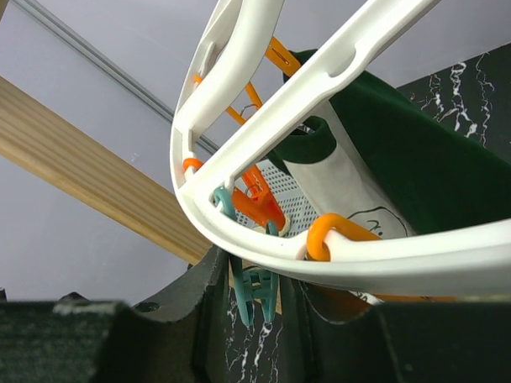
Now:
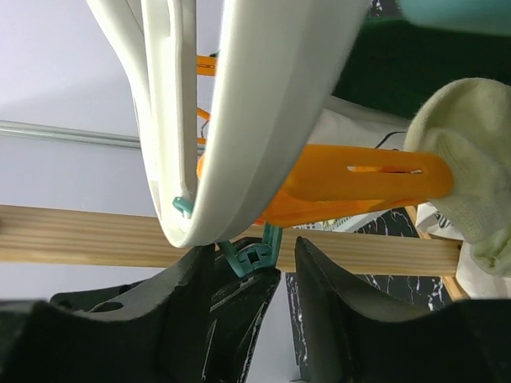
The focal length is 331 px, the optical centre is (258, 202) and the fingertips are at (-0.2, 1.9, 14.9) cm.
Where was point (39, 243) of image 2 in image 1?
[9, 133]
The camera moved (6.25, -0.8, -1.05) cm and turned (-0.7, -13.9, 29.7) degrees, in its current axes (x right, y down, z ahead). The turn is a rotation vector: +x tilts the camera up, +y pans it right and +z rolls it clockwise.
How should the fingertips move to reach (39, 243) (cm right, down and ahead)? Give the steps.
Same point in image 1: (9, 133)
Lens distortion: small
Corrected for the turn = (9, 133) rotated by (0.7, 13.9, -29.7) degrees = (112, 235)
Parallax in x = 112 − 39 = 73 px
Pixels from centre = 112 − 258 = -146 px
Depth = (focal length × move right − pixels from centre × move ahead) ÷ parallax = (331 × 6.25 − (-146) × (-1.05)) ÷ 73 = (2068.75 − 153.3) ÷ 73 = 1915.45 ÷ 73 = 26.2 cm
Right of the camera ≈ -17.6 cm
Down from the camera ≈ 3.3 cm
Offset = (right, down, depth) − fingertips = (-17.6, 3.3, 26.2) − (-0.2, 1.9, 14.9) = (-17.4, 1.4, 11.3) cm
Would the fingertips close on that exact spot? no
